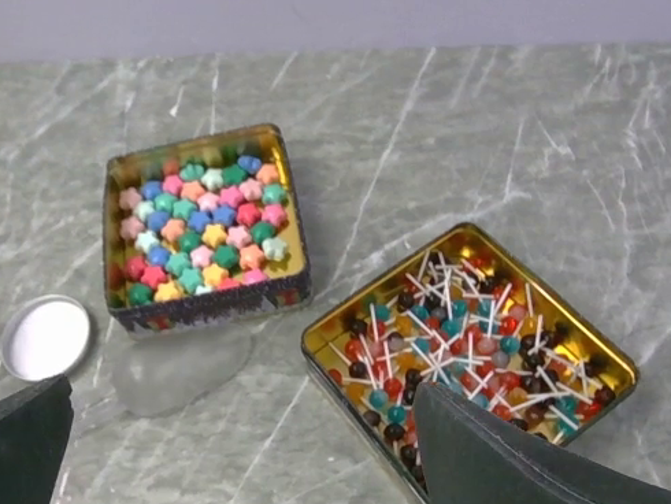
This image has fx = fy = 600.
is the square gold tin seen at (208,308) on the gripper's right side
No.
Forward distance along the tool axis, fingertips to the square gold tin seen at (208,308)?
9.6 in.
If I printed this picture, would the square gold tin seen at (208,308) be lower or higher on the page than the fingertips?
Higher.
